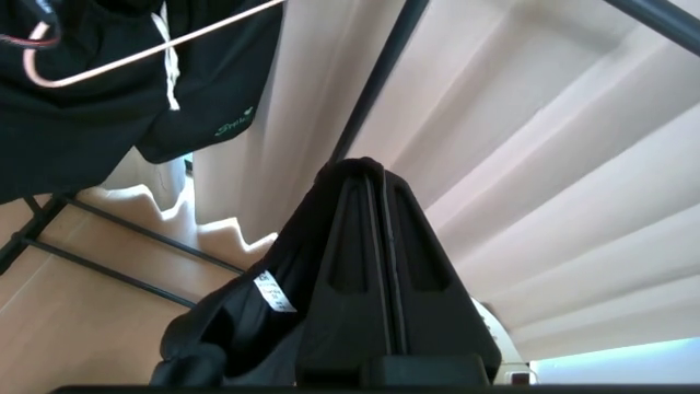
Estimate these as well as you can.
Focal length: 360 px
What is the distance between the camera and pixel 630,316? 95 cm
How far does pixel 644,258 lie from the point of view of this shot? 76 cm
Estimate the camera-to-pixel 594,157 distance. 60 cm
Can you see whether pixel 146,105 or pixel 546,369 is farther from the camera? pixel 546,369
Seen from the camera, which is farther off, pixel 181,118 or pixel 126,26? pixel 181,118
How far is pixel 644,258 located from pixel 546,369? 69 cm
